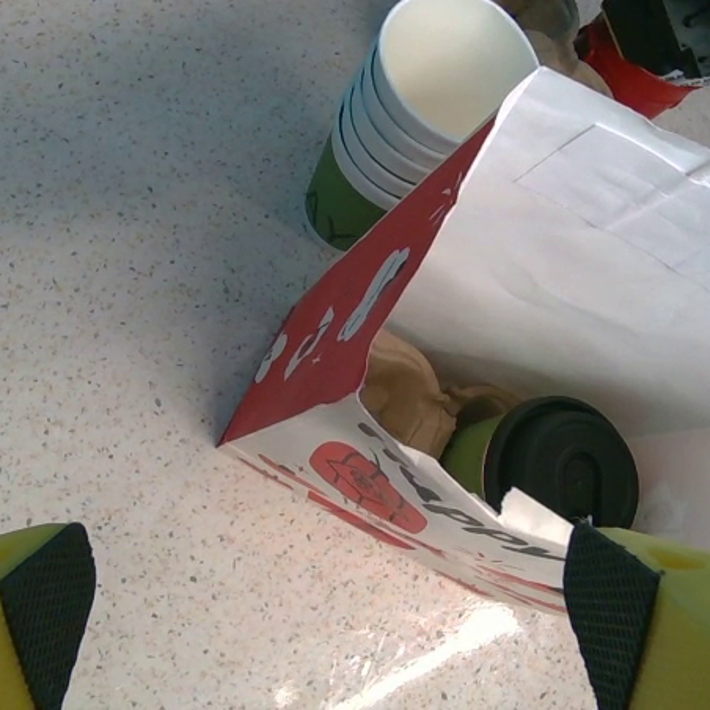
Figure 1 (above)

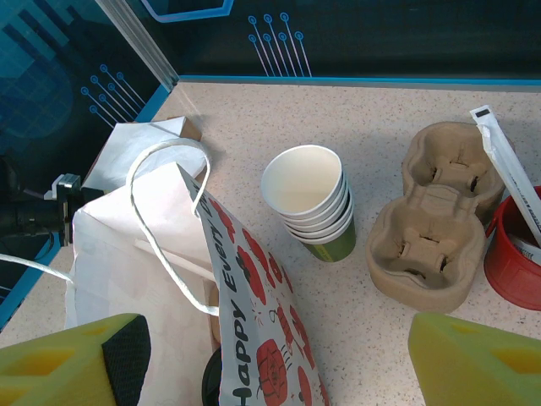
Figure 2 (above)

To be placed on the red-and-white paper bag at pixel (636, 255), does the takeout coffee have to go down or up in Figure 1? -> Up.
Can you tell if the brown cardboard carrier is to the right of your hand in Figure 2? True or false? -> True.
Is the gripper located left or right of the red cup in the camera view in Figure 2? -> Left.
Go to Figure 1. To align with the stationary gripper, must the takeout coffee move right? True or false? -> False.
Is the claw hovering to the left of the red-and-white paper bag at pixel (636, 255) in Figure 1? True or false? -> True.
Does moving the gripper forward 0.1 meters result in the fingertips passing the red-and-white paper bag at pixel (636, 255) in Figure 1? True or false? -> False.
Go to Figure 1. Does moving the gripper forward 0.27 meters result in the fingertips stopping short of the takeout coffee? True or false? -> False.
